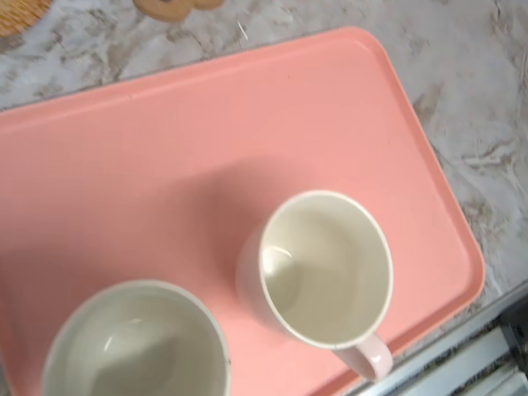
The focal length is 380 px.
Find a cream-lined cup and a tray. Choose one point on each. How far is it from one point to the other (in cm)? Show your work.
Cream-lined cup: pixel (314, 267), depth ≈ 29.4 cm
Tray: pixel (121, 182), depth ≈ 28.7 cm
Difference across the image ≈ 15.8 cm
Depth difference = 29.4 − 28.7 = 0.7 cm
Distance = √(difference across the image² + depth difference²) = √(15.8² + 0.7²) = 15.8 cm
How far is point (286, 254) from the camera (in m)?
0.31
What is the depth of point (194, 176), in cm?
30.5
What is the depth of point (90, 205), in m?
0.28
